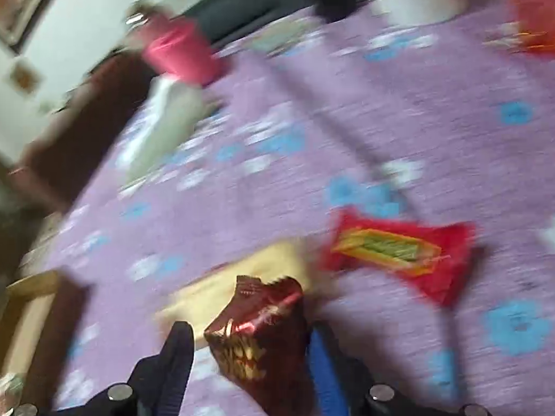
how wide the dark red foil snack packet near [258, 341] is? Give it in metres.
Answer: 0.033 metres wide.
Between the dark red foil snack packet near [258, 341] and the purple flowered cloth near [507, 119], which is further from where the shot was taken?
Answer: The purple flowered cloth sits farther back.
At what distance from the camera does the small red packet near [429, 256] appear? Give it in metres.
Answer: Looks like 0.114 metres.
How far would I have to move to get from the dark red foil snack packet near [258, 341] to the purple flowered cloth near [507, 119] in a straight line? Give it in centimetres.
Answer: It comes to 17.8 centimetres.
